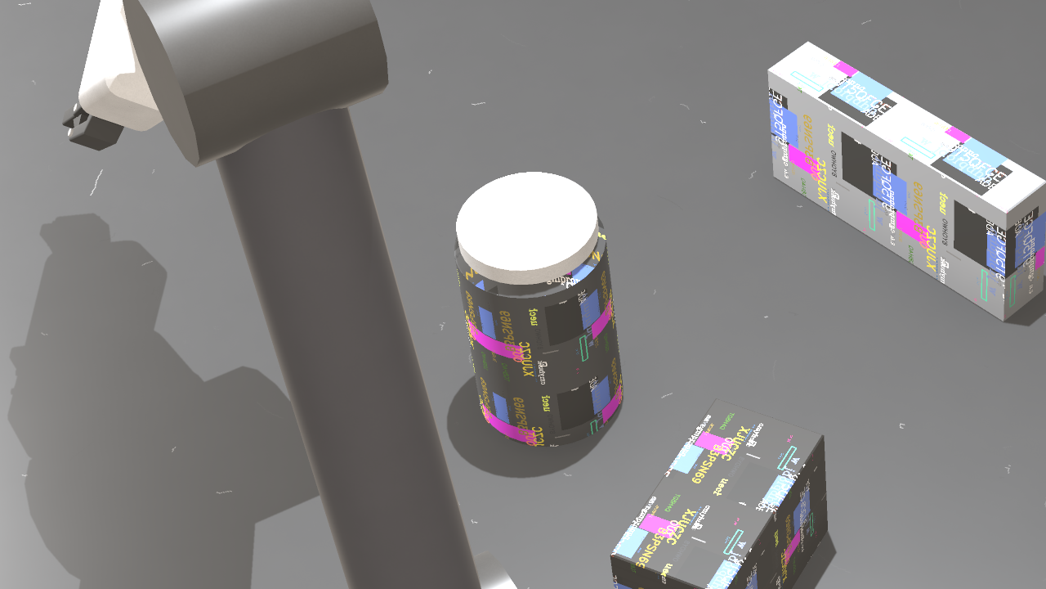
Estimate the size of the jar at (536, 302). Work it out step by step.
Real span ≈ 16.3 cm
Edge pixels: (521, 172), (553, 446)
Span in the image = √((553 − 521)² + (446 − 172)²) = 276 px
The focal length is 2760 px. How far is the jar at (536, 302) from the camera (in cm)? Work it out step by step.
Distance = focal length × real span ÷ span in the image = 2760 × 16.3 ÷ 276 = 163.0 cm
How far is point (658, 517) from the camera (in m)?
1.453
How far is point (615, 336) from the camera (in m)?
1.584
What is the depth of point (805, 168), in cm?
171.1
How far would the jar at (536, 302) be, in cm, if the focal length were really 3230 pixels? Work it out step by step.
Distance = focal length × real span ÷ span in the image = 3230 × 16.3 ÷ 276 = 190.8 cm
